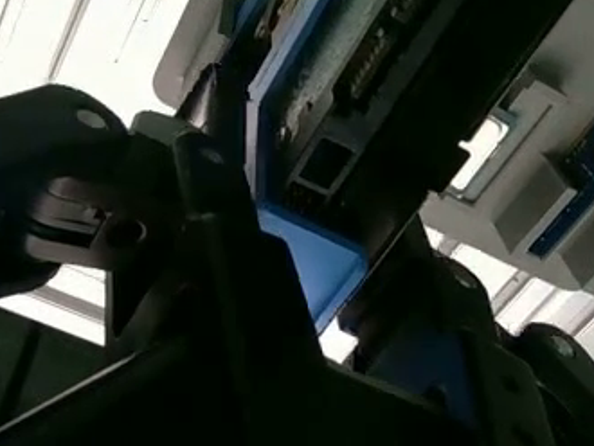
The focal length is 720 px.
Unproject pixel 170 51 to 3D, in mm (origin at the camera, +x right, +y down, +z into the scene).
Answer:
(-46, -62, 254)

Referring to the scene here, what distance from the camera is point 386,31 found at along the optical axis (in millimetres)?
105

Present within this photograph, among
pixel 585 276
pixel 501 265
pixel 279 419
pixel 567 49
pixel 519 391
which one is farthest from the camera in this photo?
pixel 501 265

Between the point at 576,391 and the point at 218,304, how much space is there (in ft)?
0.199

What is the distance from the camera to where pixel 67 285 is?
0.320m

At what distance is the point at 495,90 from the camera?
0.340 ft

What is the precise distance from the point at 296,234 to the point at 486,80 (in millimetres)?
36

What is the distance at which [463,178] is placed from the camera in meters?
0.275

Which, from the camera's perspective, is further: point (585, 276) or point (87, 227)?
point (585, 276)

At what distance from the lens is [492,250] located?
12.15 inches

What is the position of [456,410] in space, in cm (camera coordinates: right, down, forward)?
(2.0, 2.3, 9.2)

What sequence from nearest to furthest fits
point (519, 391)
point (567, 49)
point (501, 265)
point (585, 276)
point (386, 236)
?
point (519, 391) → point (386, 236) → point (567, 49) → point (585, 276) → point (501, 265)

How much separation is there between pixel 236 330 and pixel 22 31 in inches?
8.54

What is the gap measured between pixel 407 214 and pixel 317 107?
22mm

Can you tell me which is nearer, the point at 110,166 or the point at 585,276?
the point at 110,166

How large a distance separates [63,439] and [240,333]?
22mm

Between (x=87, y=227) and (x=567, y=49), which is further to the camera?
(x=567, y=49)

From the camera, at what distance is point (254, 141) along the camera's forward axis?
0.410ft

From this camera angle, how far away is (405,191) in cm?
11.2

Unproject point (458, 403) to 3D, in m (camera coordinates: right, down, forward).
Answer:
(0.020, 0.023, 0.092)

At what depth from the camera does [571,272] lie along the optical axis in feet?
1.045

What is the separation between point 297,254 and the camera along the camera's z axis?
11.4 centimetres
